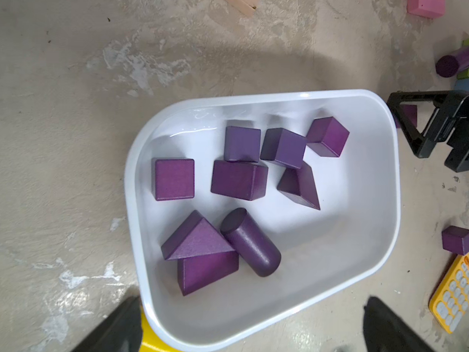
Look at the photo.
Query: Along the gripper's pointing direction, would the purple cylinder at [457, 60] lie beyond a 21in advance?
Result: No
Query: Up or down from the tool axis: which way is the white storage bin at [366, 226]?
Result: Down
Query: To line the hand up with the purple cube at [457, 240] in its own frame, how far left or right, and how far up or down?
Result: Right: 12.4in, down: 7.4in
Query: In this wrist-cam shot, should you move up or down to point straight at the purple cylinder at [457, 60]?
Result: Up
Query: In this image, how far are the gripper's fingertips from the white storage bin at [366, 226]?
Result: 9.1in
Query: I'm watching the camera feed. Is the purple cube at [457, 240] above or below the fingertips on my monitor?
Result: Above
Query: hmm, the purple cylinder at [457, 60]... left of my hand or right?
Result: Right
